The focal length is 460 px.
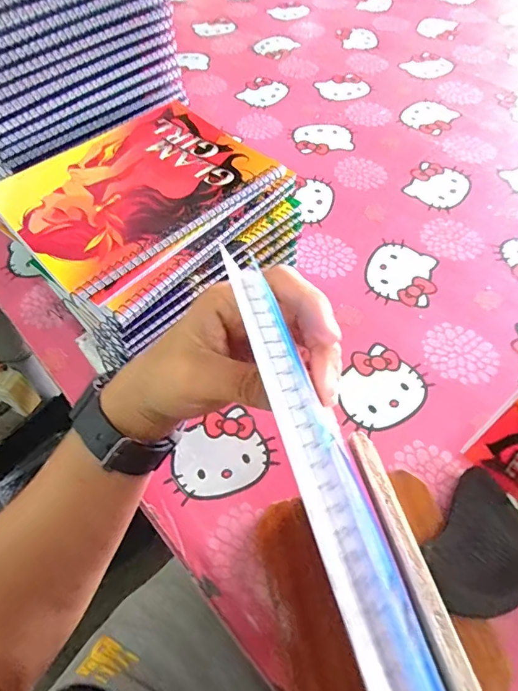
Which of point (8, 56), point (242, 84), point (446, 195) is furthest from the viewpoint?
point (242, 84)

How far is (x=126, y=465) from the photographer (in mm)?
254

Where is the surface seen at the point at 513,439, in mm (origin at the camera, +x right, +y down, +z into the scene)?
(185, 68, 347)

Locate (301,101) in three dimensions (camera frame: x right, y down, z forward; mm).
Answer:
(64, -372, 684)

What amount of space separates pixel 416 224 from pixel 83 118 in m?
0.374

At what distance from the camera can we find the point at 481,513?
34.1 centimetres

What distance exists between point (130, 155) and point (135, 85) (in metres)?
0.096

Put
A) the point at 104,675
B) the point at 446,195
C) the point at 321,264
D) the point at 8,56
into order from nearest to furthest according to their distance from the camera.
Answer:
the point at 8,56, the point at 104,675, the point at 321,264, the point at 446,195

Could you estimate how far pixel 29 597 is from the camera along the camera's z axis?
0.255 meters

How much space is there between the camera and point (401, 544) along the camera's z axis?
0.244 metres

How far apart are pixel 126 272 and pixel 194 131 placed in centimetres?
17.2

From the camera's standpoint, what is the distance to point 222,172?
37.1 centimetres

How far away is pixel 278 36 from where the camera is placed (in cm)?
81.0

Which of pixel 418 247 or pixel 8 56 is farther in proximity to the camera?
pixel 418 247

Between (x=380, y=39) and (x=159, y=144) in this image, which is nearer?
(x=159, y=144)

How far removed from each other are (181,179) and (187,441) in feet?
0.719

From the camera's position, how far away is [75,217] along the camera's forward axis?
345 mm

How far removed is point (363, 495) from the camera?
25.4 centimetres

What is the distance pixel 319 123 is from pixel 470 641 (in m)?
0.619

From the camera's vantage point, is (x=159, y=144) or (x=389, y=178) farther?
(x=389, y=178)

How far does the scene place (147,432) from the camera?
254 millimetres

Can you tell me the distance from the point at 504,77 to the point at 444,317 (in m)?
0.507

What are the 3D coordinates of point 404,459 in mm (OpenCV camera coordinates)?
(118, 93, 385)
